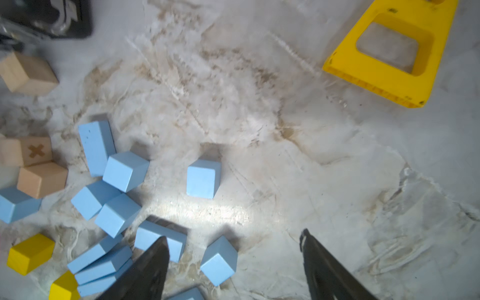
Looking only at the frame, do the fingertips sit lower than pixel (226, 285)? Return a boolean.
False

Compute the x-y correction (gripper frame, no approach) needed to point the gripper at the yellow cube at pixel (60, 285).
230 mm to the left; 159 mm down

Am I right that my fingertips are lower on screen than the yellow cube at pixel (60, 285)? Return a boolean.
False

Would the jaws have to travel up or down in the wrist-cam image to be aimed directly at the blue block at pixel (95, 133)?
Up

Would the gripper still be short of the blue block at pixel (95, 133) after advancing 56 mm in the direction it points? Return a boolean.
True

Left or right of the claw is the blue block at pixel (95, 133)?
Left

